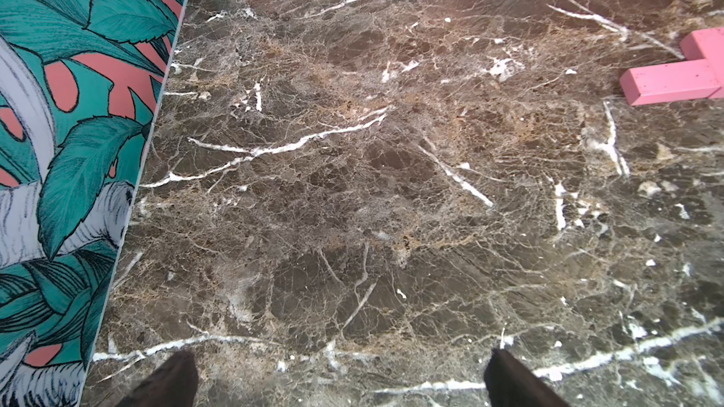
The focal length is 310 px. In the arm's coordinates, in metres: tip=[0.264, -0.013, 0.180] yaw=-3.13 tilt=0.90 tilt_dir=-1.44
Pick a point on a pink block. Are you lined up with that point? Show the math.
Pink block: pixel (676, 81)
Going straight down, the gripper lands at: (372, 348)
Gap right in the image ≈ 0.276 m
Gap up in the image ≈ 0.196 m
Image right, in the arm's axes = (cos(yaw), sin(yaw)) = (cos(-3.13), sin(-3.13)) = (-1.000, -0.012)
Image up, in the arm's axes = (-sin(yaw), cos(yaw)) = (0.012, -1.000)
Move = gap right · image right + gap up · image up = 0.276 · (-1.000, -0.012) + 0.196 · (0.012, -1.000) = (-0.274, -0.199) m
New position = tip + move = (0.264, -0.013) + (-0.274, -0.199) = (-0.010, -0.212) m
Length of the move = √((-0.274)² + (-0.199)²) = 0.339 m
Lined up (within 0.02 m)? 0.339 ≥ 0.02, so no
